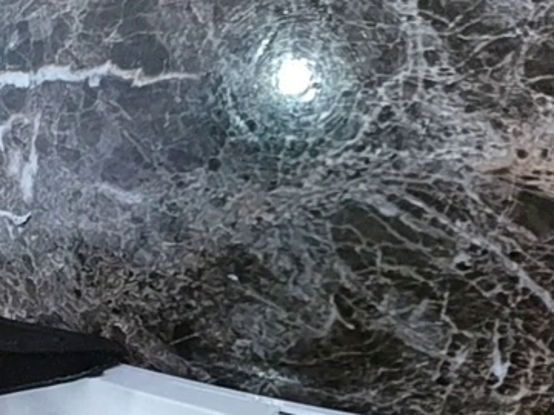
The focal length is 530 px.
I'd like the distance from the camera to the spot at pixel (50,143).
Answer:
Its depth is about 0.155 metres.
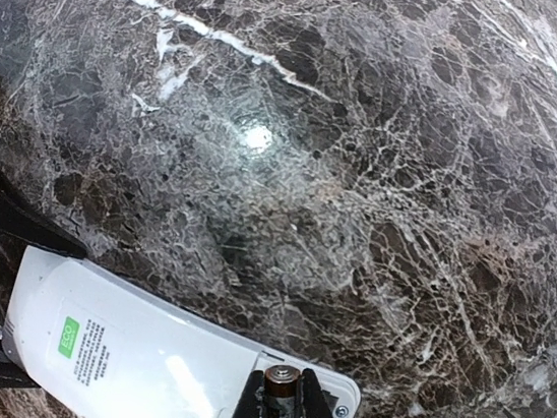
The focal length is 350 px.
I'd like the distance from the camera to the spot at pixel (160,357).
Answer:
Its depth is about 0.099 metres.
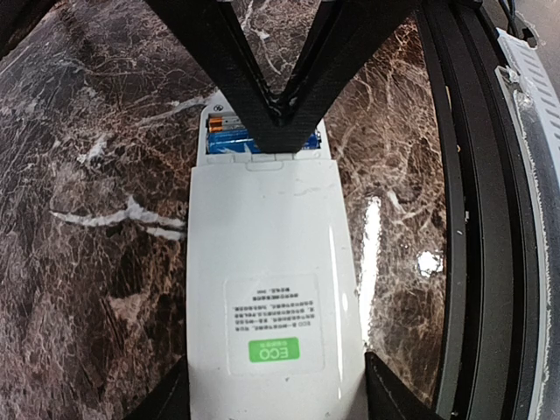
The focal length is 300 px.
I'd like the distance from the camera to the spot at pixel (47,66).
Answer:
Its depth is about 0.158 metres.
